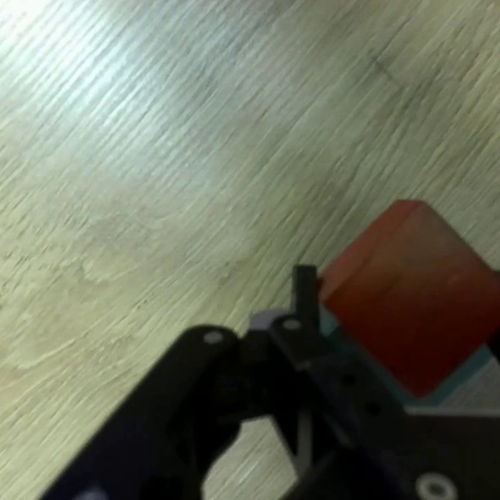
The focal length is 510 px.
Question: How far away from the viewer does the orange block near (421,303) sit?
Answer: Roughly 14.3 centimeters

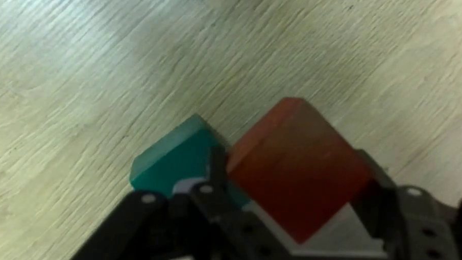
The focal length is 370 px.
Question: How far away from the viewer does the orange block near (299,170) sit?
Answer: Roughly 14.3 centimeters

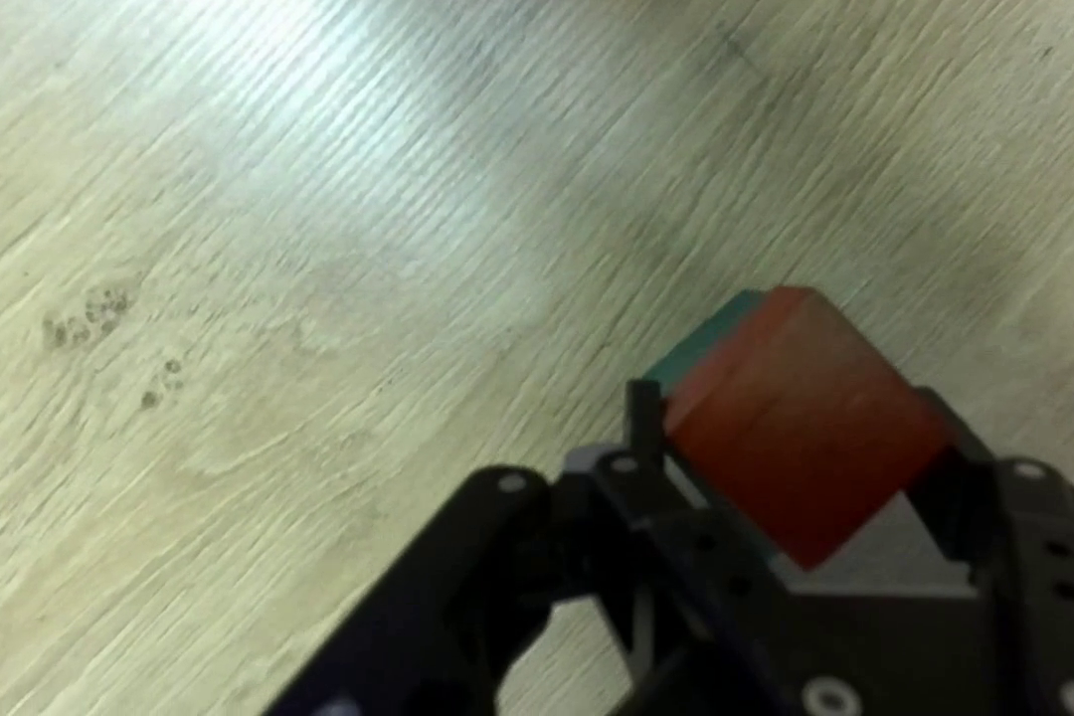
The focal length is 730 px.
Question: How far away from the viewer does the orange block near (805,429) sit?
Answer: Roughly 14.3 centimeters

